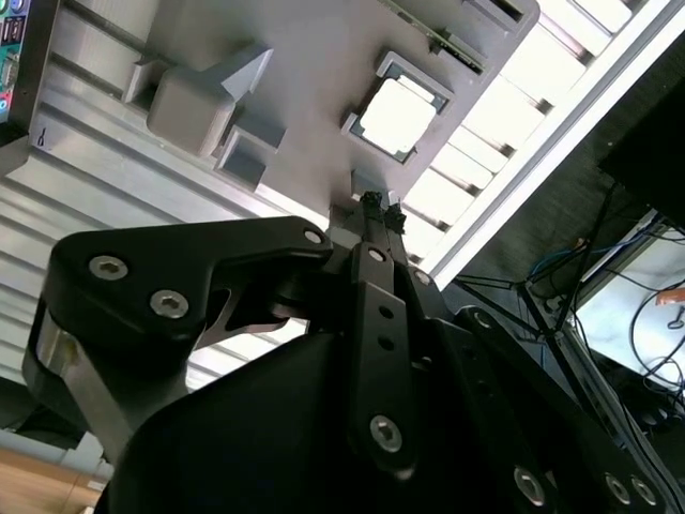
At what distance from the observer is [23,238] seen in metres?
0.381

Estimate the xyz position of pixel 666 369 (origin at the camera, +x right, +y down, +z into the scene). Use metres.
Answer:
(1.132, 0.399, 1.459)

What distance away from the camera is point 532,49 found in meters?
0.292

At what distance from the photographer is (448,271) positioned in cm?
39.1

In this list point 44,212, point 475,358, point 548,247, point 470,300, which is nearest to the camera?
point 475,358

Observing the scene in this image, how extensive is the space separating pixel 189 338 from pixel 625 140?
1394 mm

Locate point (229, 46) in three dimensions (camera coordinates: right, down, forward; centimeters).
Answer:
(-7.6, -14.3, 28.9)

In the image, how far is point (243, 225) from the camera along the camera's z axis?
0.105 meters

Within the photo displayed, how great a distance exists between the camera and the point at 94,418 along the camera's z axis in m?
0.070

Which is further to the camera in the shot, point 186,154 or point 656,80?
point 656,80

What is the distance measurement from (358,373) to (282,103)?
27.2 cm

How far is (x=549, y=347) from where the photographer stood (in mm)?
1072

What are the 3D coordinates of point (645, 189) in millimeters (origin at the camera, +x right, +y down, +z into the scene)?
(761, -165, 1047)

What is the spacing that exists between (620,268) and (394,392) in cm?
141.1

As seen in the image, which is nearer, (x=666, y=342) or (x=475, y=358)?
(x=475, y=358)

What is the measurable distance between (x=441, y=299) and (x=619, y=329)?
5.028 feet

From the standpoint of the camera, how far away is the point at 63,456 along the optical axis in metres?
0.832

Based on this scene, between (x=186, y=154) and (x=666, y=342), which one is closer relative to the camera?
(x=186, y=154)

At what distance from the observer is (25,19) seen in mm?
269

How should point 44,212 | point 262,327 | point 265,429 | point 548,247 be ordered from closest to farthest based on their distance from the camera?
point 265,429, point 262,327, point 44,212, point 548,247

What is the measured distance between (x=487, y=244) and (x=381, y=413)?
4.588ft

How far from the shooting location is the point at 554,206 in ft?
4.254

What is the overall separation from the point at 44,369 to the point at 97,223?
1.094 feet
